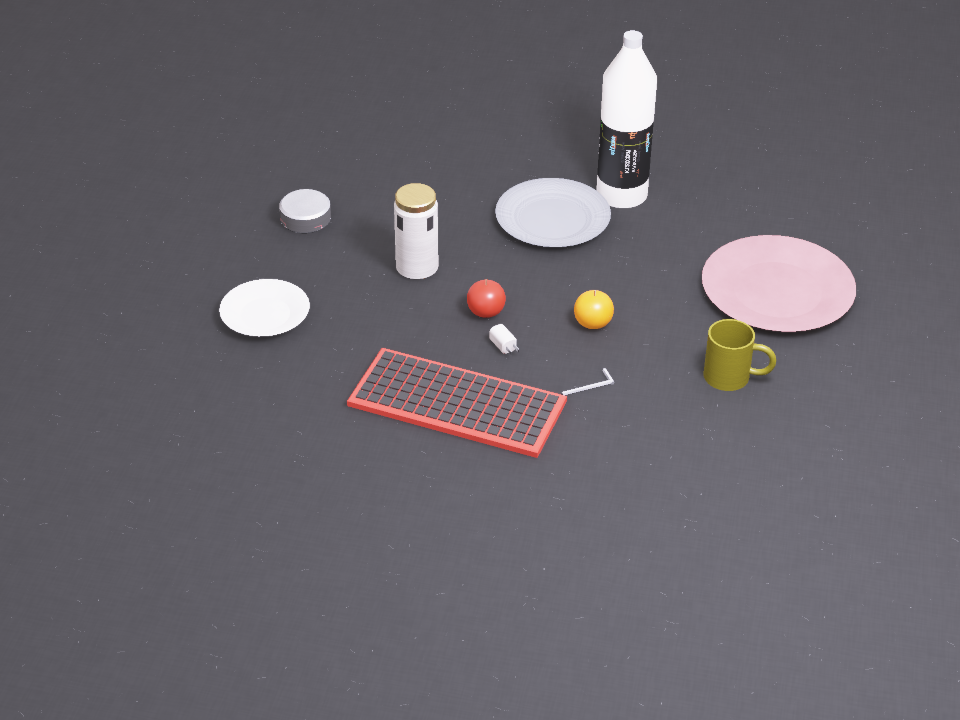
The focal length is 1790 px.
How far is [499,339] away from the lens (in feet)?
9.04

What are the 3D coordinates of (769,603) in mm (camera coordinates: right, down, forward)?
(386, 325, 2389)

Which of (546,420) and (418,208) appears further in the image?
(418,208)

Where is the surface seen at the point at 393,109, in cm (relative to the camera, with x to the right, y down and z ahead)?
(-15.8, -45.7, 327.2)

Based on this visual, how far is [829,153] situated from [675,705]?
1.27m

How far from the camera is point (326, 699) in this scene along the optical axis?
226.6 centimetres

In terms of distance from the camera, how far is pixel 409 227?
2.83m

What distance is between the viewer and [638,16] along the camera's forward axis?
352.2cm

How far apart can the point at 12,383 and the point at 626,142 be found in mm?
1058

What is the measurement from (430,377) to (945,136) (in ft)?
3.71

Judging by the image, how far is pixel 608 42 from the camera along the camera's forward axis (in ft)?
11.32

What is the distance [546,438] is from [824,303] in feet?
1.79

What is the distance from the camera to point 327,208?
9.808 ft

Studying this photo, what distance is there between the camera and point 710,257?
114.82 inches

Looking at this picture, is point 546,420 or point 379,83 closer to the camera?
point 546,420

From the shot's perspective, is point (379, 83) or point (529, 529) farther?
point (379, 83)

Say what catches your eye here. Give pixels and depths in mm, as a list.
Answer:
- plate (264,307): 2840 mm
- bottle (626,125): 2938 mm

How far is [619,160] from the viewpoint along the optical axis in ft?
9.80
